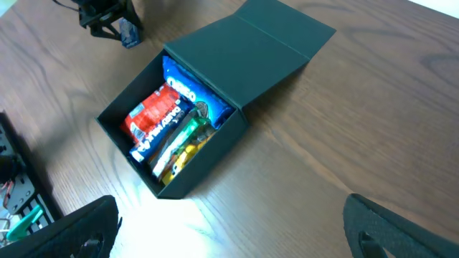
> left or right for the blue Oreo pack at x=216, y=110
left
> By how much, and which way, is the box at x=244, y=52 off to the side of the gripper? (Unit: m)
0.029 to the right
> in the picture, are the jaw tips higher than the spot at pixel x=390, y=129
no
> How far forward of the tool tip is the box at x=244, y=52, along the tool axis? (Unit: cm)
37.1
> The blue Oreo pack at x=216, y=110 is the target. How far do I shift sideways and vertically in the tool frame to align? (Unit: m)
0.019 to the left; 0.053 down
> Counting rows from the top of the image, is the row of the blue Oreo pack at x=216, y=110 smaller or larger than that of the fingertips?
smaller
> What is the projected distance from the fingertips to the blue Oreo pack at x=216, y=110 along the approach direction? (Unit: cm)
26.3
